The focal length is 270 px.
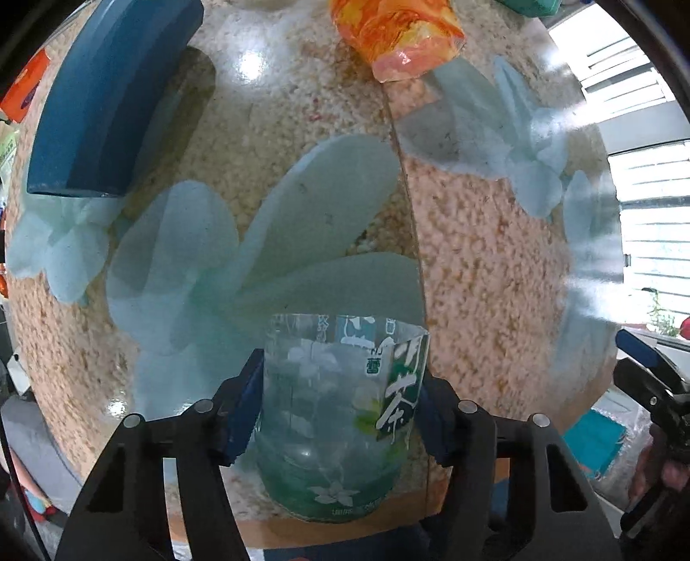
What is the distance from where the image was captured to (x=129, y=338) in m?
0.112

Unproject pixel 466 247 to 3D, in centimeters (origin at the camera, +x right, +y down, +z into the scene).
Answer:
(7.4, -2.3, 13.9)

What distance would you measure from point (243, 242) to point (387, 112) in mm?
106

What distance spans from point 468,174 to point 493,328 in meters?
0.097

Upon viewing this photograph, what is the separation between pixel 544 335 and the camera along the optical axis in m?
0.160

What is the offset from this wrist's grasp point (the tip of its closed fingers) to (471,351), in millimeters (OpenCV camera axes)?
(82, 6, 16)

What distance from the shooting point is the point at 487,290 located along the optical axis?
0.145 metres

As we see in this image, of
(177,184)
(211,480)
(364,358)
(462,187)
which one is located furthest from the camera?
(462,187)

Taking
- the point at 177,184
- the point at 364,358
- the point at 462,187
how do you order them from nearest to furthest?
the point at 364,358, the point at 177,184, the point at 462,187

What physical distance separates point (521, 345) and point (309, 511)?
170 mm

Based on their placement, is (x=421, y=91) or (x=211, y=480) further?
(x=421, y=91)

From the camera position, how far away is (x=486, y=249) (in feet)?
0.466

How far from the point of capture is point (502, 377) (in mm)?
155

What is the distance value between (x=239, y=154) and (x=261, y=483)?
0.197m

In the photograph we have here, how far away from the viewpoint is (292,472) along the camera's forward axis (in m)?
0.076

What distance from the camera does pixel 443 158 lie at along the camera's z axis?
13.2 centimetres

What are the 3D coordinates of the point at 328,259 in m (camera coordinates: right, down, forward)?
(-0.005, -0.013, 0.127)

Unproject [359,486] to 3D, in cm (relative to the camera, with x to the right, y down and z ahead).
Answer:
(0.7, 7.1, 7.5)

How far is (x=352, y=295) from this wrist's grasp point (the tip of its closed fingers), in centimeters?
3.1

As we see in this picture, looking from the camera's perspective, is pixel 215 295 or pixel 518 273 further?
pixel 518 273

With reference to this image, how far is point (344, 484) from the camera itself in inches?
2.89

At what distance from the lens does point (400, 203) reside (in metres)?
0.130

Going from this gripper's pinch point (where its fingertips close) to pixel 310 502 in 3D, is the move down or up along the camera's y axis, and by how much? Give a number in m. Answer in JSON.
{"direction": "down", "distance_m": 0.044}

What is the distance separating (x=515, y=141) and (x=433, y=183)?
92mm

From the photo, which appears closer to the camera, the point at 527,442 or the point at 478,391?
the point at 527,442

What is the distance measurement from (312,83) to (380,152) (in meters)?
0.057

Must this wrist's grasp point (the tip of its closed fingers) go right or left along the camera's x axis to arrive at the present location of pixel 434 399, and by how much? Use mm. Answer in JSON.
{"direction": "right", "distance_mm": 34}
